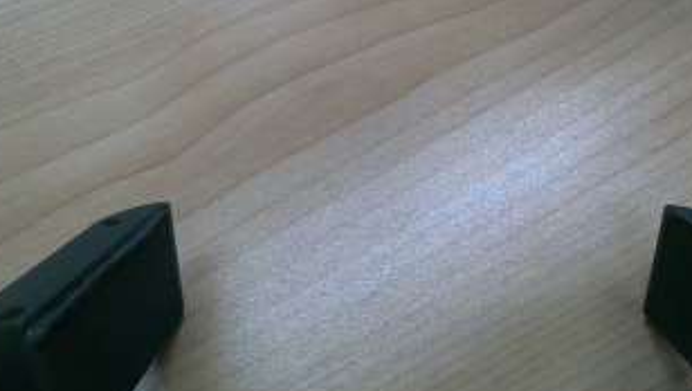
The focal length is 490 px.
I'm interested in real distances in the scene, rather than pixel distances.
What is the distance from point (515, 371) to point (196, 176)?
80 mm

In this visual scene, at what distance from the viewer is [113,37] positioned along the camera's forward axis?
0.132 metres

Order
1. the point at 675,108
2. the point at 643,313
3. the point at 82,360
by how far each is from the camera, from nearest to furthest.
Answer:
the point at 82,360
the point at 643,313
the point at 675,108

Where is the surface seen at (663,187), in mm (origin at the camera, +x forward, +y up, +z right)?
(108, 2, 73)

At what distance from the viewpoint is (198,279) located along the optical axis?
0.103 metres

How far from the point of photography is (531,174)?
0.110m

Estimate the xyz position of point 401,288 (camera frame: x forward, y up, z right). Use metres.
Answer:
(0.101, -0.019, 0.011)

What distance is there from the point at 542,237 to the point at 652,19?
0.075m

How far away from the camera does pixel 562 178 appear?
0.359 feet

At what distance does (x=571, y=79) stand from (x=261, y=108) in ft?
0.258

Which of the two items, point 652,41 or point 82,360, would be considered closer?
point 82,360

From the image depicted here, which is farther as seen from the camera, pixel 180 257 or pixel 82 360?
pixel 180 257

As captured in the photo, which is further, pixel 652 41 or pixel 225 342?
pixel 652 41

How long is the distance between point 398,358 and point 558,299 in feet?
0.115

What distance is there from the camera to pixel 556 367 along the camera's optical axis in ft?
0.304

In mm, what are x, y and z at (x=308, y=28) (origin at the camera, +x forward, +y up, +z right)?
(131, 45, -10)

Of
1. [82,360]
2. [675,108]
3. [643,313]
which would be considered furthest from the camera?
[675,108]

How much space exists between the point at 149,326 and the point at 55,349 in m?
0.019

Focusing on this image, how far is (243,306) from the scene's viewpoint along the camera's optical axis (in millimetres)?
101

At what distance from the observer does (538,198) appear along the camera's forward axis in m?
0.108

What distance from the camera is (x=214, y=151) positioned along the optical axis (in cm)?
11.6

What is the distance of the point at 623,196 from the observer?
0.107m

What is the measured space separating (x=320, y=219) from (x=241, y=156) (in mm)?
25
